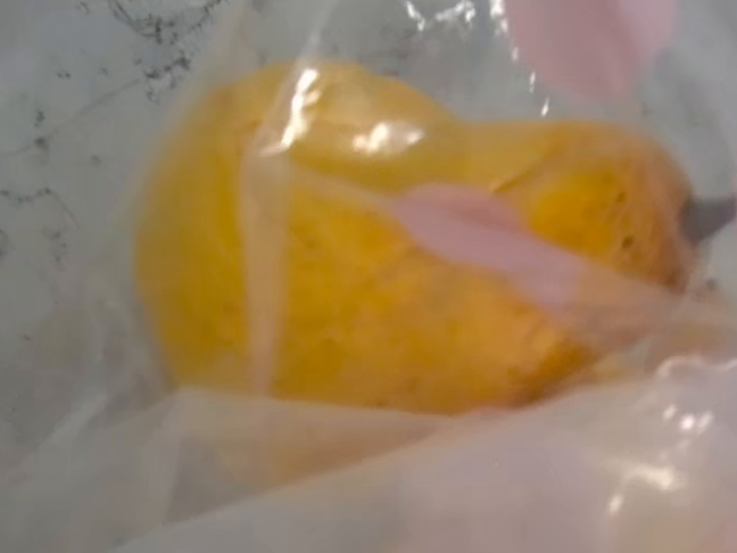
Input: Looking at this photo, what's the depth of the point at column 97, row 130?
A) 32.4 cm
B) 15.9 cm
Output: B
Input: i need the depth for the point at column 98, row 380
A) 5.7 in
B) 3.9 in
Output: A
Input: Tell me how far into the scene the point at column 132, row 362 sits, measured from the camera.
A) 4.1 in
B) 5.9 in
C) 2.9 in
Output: B
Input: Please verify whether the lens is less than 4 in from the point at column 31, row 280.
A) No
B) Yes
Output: A
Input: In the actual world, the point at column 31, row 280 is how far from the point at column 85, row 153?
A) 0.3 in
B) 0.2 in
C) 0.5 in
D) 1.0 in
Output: D
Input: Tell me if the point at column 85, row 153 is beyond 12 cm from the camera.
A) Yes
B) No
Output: A
